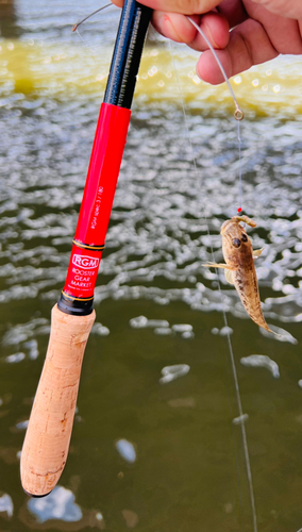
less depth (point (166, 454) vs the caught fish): the caught fish
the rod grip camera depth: 496 millimeters
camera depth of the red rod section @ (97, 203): 459 millimeters
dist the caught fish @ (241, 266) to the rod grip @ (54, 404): 164 millimeters
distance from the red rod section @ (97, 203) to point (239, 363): 351 millimeters
